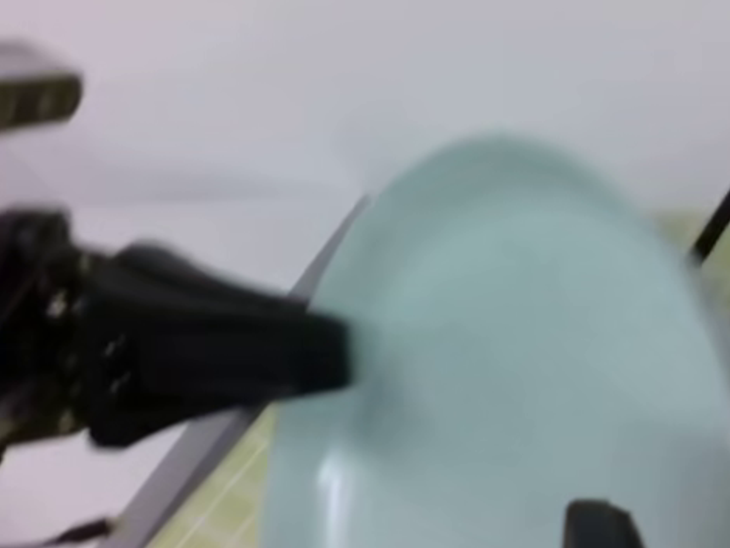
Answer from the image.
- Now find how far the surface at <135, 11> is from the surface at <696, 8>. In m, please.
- 0.438 metres
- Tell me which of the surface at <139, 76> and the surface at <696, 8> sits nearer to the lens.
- the surface at <696, 8>
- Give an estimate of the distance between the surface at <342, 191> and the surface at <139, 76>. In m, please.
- 0.200 metres
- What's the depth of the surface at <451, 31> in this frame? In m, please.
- 0.631 metres
